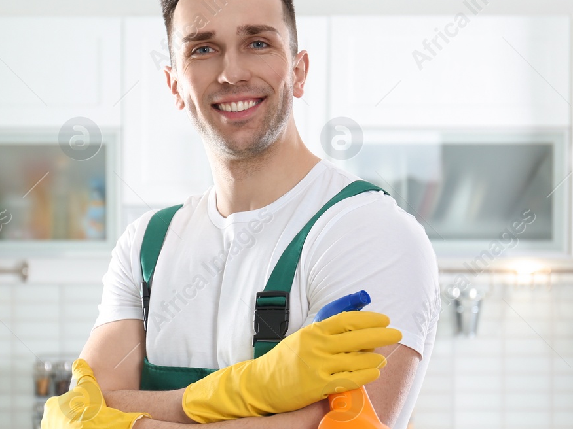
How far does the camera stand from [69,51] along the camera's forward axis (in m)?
2.34

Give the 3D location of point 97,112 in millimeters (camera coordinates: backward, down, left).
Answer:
(-2336, -298, 553)

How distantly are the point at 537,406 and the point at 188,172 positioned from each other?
4.54 ft

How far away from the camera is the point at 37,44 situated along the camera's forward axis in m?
2.33

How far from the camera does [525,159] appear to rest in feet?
8.02

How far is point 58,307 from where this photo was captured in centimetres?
258

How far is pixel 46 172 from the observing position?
7.76 feet

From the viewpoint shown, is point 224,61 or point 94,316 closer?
point 224,61

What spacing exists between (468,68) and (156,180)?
959 mm

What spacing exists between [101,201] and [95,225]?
2.9 inches

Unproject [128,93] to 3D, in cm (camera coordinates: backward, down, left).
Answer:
(-234, -35, 46)

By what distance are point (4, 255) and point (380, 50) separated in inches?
49.5

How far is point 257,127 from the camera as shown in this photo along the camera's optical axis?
1.06 meters

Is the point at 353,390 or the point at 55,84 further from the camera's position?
the point at 55,84

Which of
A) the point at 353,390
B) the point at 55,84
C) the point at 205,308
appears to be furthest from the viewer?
the point at 55,84

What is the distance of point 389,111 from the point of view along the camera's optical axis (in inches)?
94.5

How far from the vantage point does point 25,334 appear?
258cm

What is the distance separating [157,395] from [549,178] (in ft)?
5.72

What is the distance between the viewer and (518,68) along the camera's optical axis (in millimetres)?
2425

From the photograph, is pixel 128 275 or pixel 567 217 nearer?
pixel 128 275

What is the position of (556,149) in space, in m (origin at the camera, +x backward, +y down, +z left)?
(-2.44, -0.19, -0.78)

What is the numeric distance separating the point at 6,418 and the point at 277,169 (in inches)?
73.7

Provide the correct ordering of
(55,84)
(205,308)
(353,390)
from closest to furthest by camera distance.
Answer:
1. (353,390)
2. (205,308)
3. (55,84)
